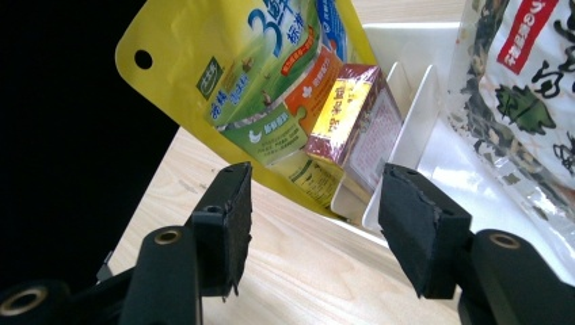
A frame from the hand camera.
Would you say the box at <353, 122> lies more than 6.9 cm from where the camera is? Write 1 for yes and 0 for no.
1
Which one's further back, the spot at pixel <506, 211> or the leaf bag at <522, 88>?
the spot at pixel <506, 211>
How far is the pouch at <251, 88> from where the picture was taken, in centimetres?
14.8 cm
Between the spot at pixel <341, 172> and the spot at pixel <228, 264>, what's closest to the camera?
the spot at pixel <228, 264>
Of the spot at pixel <389, 29> and the spot at pixel <164, 167>, which has the smaller depth?
the spot at pixel <389, 29>
7.3 cm — is the spot at pixel <284, 138> closer than that to the camera? Write 1 for yes and 0 for no.
0
need distance the spot at pixel <284, 138> to the box at <353, 122>
[centimetres]
3.9 cm
